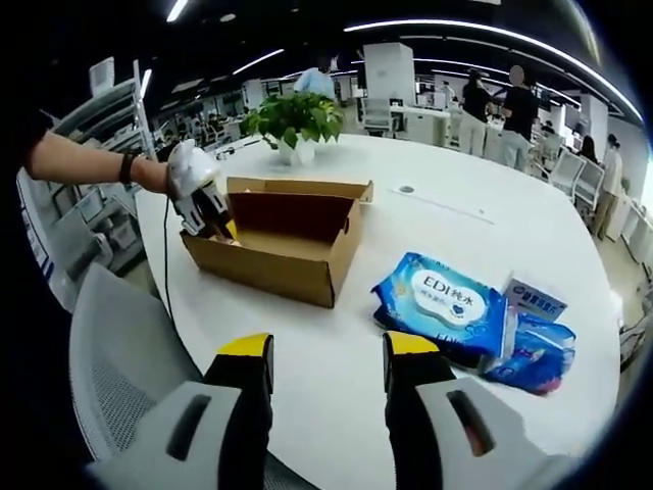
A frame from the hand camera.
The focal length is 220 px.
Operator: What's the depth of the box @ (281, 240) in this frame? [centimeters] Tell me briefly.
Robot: Maybe 41.6 cm.
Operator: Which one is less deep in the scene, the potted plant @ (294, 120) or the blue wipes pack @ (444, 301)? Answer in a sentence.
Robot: The blue wipes pack sits closer.
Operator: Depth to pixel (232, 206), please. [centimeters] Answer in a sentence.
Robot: It's about 44.4 cm away.
